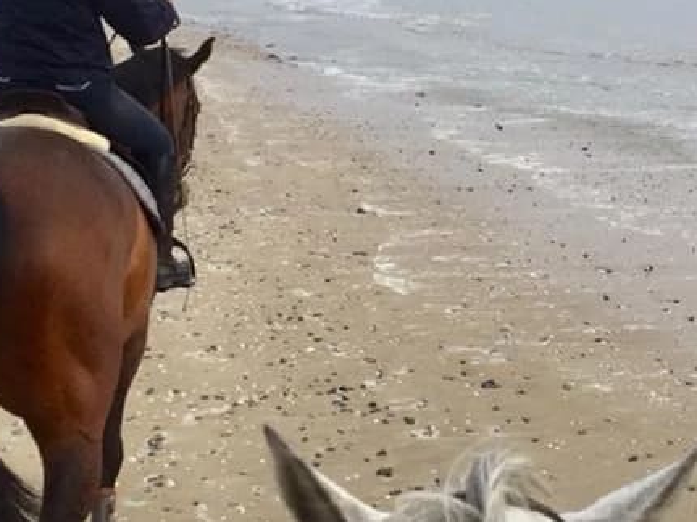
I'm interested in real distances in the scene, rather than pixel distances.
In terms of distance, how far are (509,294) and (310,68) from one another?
16433 mm

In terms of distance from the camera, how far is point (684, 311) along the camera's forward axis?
7.83m

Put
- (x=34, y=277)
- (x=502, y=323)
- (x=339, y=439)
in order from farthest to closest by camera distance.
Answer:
(x=502, y=323) > (x=339, y=439) > (x=34, y=277)

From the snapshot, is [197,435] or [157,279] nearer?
[157,279]

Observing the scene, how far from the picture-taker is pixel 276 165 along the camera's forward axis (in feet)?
43.3

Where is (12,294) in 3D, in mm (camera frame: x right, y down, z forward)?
(-925, 92, 3535)

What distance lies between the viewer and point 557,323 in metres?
7.67

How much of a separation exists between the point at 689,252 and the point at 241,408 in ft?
14.5

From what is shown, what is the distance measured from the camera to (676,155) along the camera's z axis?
46.0 feet

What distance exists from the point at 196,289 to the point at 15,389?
490 centimetres

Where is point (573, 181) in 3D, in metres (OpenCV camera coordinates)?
(2.32, -0.83, 12.34)

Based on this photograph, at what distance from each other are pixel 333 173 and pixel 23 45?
8.50m

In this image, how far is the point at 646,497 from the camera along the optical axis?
1932 mm

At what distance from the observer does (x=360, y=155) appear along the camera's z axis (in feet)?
45.6

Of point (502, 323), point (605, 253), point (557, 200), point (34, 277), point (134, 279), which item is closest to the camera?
point (34, 277)

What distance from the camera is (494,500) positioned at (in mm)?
1636

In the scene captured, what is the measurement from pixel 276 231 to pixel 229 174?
2572mm

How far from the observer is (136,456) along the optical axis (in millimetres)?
5862

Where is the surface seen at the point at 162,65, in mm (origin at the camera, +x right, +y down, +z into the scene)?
(-847, -904, 5751)

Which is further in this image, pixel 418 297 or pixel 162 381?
pixel 418 297

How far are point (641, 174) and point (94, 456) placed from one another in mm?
9781

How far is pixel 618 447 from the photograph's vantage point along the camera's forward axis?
5812mm

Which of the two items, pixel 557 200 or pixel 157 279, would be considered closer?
pixel 157 279
